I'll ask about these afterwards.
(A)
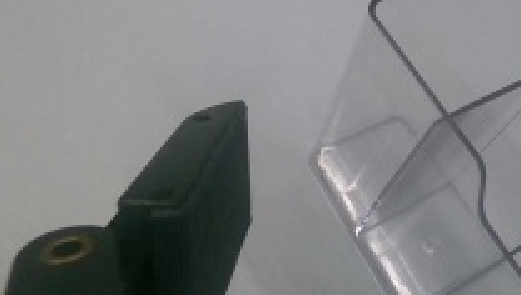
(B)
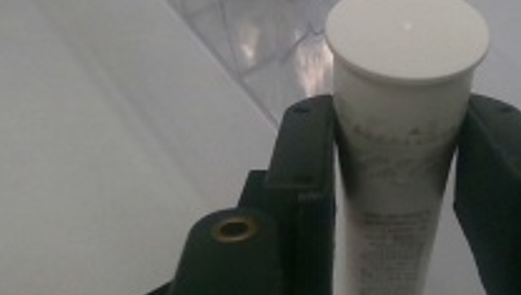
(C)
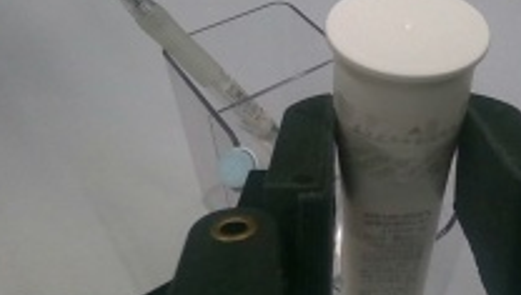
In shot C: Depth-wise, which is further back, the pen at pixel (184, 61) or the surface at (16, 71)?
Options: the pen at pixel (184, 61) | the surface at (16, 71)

the surface at (16, 71)

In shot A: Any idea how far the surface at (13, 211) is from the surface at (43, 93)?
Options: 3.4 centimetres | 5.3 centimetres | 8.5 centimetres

5.3 centimetres

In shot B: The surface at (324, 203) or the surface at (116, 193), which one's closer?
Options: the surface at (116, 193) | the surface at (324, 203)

the surface at (324, 203)

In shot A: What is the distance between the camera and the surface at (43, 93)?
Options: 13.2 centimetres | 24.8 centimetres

24.8 centimetres

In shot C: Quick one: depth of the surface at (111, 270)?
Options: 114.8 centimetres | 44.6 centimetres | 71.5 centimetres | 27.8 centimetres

27.8 centimetres

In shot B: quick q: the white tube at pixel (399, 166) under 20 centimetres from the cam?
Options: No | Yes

Yes

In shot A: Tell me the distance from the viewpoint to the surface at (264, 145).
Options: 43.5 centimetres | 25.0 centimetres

25.0 centimetres

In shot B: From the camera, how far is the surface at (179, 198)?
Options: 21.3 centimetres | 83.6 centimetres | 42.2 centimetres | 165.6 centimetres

21.3 centimetres

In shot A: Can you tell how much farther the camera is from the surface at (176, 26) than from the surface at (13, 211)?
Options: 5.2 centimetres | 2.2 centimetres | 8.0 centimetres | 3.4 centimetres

5.2 centimetres

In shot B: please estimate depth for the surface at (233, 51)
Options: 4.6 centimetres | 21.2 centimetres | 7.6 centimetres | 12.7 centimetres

21.2 centimetres

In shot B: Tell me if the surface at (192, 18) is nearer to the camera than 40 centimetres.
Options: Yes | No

Yes

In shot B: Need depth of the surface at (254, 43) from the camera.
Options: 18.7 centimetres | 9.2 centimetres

18.7 centimetres

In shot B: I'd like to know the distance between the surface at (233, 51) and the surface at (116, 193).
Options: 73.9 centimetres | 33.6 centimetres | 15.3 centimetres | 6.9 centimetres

6.9 centimetres

